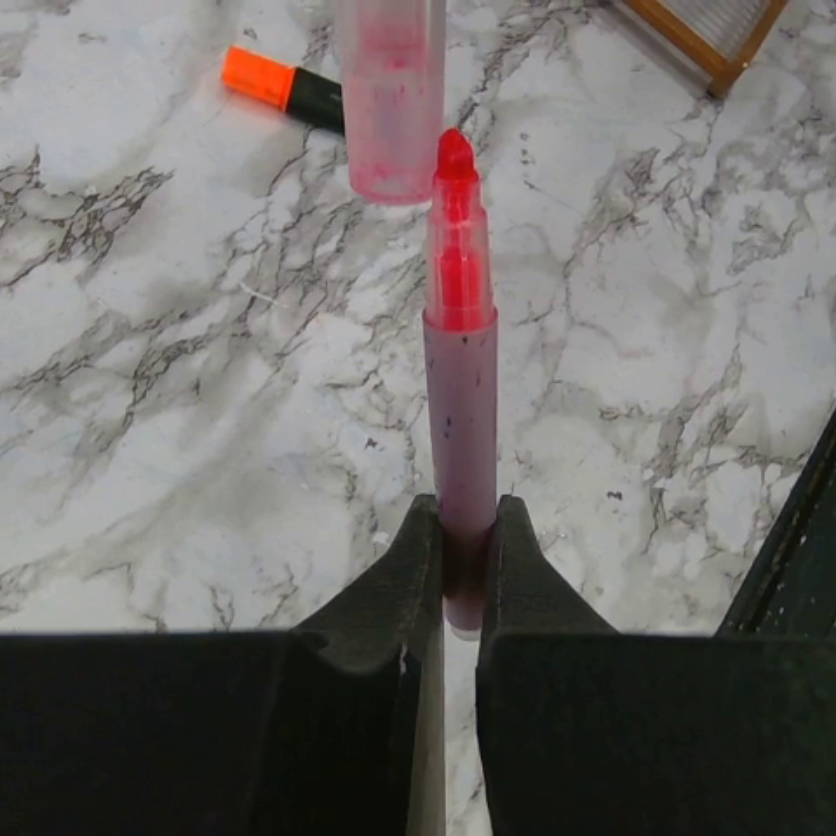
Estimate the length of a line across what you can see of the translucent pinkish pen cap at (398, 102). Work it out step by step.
True size ≈ 1.2 cm
Edge pixels: (343, 102), (443, 102)
Size in pixels = 443 - 343 = 100 px
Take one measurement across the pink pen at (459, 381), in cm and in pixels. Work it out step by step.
True size ≈ 1.0 cm
Edge pixels: (427, 381), (495, 381)
Size in pixels = 495 - 427 = 68 px
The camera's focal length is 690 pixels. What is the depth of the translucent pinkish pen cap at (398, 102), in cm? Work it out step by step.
Distance from the camera = focal length × true size / size in pixels = 690 × 1.2 / 100 = 8.3 cm
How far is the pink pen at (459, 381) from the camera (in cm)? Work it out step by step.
Distance from the camera = focal length × true size / size in pixels = 690 × 1.0 / 68 = 10.1 cm
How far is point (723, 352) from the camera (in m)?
0.44
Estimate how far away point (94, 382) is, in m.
0.30
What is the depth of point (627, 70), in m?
0.48
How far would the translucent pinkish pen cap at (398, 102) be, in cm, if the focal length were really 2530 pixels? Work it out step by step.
Distance from the camera = focal length × true size / size in pixels = 2530 × 1.2 / 100 = 30.4 cm
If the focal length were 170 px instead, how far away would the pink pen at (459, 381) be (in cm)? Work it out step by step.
Distance from the camera = focal length × true size / size in pixels = 170 × 1.0 / 68 = 2.5 cm
